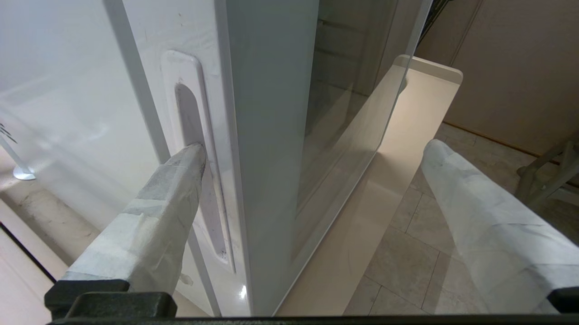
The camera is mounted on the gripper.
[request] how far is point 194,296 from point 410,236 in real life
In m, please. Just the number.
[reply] 1.394
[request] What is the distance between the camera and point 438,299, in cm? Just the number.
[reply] 127.4
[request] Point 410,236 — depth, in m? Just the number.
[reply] 1.476
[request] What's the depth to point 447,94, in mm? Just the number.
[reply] 724
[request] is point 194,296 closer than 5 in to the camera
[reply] no
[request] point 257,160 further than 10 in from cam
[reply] no
